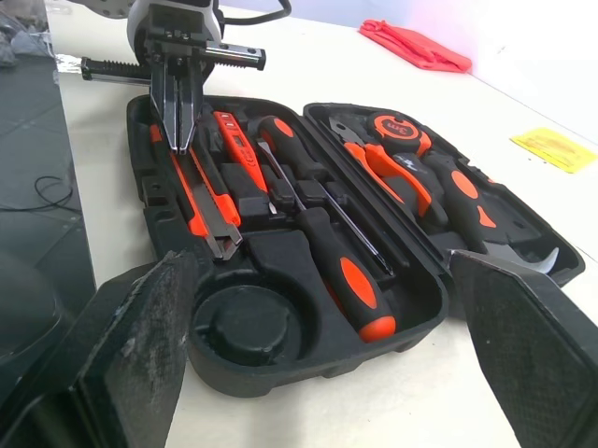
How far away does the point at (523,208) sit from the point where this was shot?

12.0 in.

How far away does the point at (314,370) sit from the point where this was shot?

6.0 in.

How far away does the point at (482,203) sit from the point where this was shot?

11.4 in.

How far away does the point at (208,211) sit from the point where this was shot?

8.2 in.

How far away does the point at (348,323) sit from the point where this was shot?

6.8 in.

